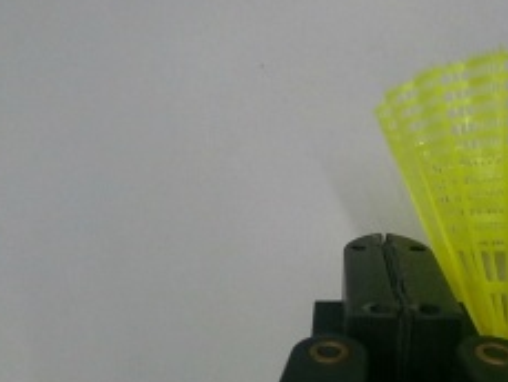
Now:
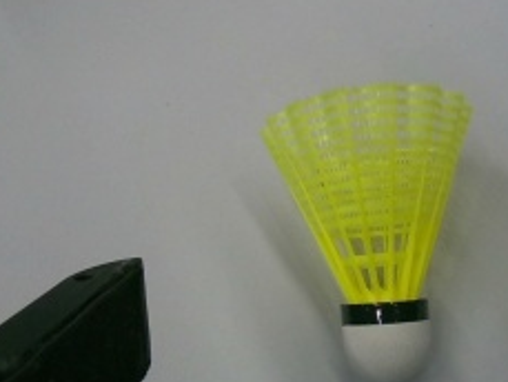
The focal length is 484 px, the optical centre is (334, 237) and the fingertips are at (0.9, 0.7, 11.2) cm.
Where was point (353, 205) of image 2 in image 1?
[495, 213]
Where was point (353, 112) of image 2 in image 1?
out of view
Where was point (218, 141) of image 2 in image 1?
[318, 117]
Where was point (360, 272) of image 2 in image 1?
[491, 303]
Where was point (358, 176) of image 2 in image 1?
[507, 175]
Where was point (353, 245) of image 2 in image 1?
[487, 267]
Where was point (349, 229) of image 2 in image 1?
[484, 246]
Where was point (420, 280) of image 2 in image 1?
out of view
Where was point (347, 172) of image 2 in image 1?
[492, 168]
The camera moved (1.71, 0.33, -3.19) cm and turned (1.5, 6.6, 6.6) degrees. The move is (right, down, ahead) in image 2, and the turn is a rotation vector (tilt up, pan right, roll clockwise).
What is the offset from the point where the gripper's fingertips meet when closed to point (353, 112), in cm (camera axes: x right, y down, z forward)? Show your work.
In image 1: out of view, so can't triangulate
Depth ~ 12.9 cm
Right of the camera = (x - centre x) * depth / focal length = (353 - 334) * 12.9 / 484 = 0.5 cm
Down from the camera = (y - centre y) * depth / focal length = (112 - 237) * 12.9 / 484 = -3.3 cm
From the fingertips = (right, down, depth) - fingertips = (0.5, -3.3, 12.9) - (0.9, 0.7, 11.2) = (-0.4, -4.0, 1.7) cm
Between the fingers? no
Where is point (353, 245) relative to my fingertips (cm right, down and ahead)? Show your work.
In image 1: (487, 267)
Lens distortion: small
With the camera's turn undone = (487, 267) rotated by (-1.5, -6.6, -6.6) degrees = (431, 265)
Parallax in x = 431 - 353 = 78 px
Pixels from centre = 431 - 334 = 97 px
Depth = (focal length * move right - pixels from centre * move ahead) / parallax = (484 * 1.71 - 97 * (-3.19)) / 78 = (827.64 - (-309.43)) / 78 = 1137.07 / 78 = 14.6 cm
Right of the camera = (x - centre x) * depth / focal length = (353 - 334) * 14.6 / 484 = 0.6 cm
Down from the camera = (y - centre y) * depth / focal length = (245 - 237) * 14.6 / 484 = 0.2 cm
From the fingertips = (right, down, depth) - fingertips = (0.6, 0.2, 14.6) - (0.9, 0.7, 11.2) = (-0.3, -0.5, 3.4) cm
Between the fingers? no
